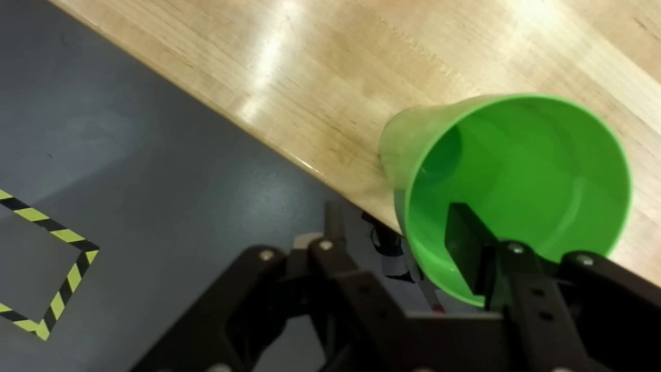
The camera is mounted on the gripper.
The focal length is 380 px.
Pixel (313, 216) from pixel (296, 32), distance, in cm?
108.4
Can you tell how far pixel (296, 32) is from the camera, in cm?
27.7
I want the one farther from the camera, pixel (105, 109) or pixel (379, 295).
pixel (105, 109)
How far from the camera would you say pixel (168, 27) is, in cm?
27.5
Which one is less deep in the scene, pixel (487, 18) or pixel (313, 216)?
pixel (487, 18)
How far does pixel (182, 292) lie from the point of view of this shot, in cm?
139.9
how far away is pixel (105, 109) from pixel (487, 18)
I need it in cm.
128.5
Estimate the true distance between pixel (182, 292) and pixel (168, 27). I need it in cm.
130.6
